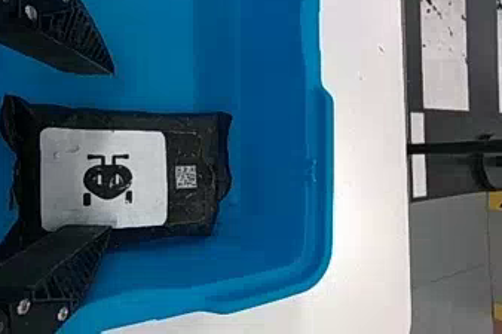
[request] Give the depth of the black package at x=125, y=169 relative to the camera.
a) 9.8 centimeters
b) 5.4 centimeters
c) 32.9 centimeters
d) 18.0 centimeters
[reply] d
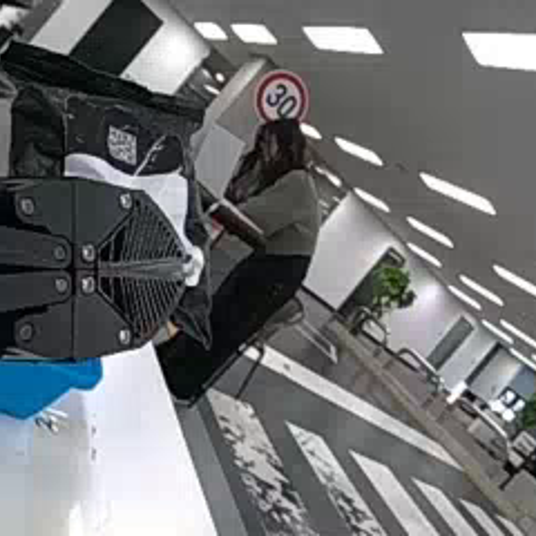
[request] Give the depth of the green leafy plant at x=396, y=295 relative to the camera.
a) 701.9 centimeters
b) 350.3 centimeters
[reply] a
